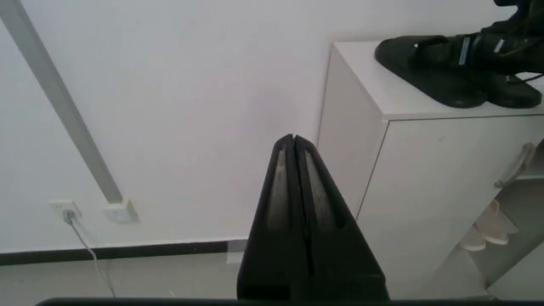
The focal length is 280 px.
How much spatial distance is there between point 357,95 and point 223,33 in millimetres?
326

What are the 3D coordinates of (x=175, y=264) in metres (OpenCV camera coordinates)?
(-0.353, 0.412, 1.039)

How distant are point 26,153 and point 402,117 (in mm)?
901

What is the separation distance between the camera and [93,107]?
670 millimetres

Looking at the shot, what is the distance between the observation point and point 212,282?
1.009 meters

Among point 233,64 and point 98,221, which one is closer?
point 233,64

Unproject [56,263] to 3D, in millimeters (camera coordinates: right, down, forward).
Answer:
(-792, 400, 1018)

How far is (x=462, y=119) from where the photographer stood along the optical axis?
1.320 ft

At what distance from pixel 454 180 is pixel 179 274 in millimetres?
940

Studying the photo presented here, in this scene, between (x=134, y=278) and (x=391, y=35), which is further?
(x=134, y=278)

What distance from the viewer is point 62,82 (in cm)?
63.1

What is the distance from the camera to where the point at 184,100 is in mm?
681

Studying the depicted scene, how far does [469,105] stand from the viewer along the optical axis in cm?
39.3

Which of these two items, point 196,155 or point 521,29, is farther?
point 196,155

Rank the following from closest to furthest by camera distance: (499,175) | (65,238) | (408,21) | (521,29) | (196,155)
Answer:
(521,29) < (499,175) < (408,21) < (196,155) < (65,238)

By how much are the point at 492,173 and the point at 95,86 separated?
85.2 centimetres

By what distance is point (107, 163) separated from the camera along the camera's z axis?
0.771 metres

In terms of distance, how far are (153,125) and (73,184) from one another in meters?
0.335

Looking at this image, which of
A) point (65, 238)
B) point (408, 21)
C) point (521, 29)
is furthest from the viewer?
point (65, 238)

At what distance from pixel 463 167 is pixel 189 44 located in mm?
597

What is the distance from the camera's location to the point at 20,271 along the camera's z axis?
3.267 ft

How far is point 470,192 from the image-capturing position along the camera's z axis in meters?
0.522

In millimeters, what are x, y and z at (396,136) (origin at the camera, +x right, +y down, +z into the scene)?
(190, -30, 406)
